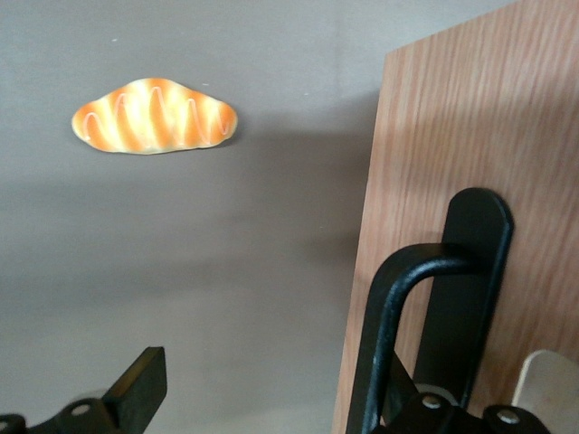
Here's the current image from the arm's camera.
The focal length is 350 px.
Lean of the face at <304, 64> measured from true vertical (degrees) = 90
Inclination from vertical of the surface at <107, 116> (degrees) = 74
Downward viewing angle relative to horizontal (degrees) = 71
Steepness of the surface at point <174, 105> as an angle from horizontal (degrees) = 16
